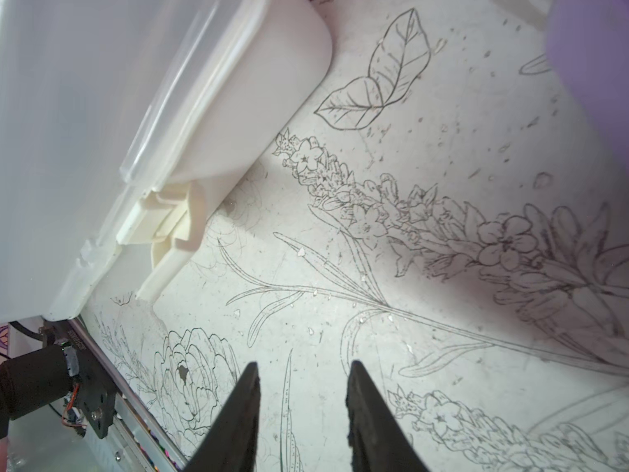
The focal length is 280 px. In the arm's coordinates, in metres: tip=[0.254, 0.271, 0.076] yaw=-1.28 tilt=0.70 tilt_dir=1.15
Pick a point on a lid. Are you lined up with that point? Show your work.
Lid: pixel (92, 63)
Spot straight below the gripper: (372, 317)
Offset right in the picture ≈ -0.054 m
Offset up in the picture ≈ 0.096 m
Picture right, in the arm's axes = (cos(yaw), sin(yaw)) = (cos(-1.28), sin(-1.28)) = (0.287, -0.958)
Picture up, in the arm's axes = (-sin(yaw), cos(yaw)) = (0.958, 0.287)
Move = offset right × picture right + offset up × picture up = -0.054 × (0.287, -0.958) + 0.096 × (0.958, 0.287) = (0.076, 0.079) m
Target = tip + move = (0.254, 0.271) + (0.076, 0.079) = (0.330, 0.350) m
Length of the move = √(0.076² + 0.079²) = 0.110 m
Lined up (within 0.02 m)? 0.110 ≥ 0.02, so no
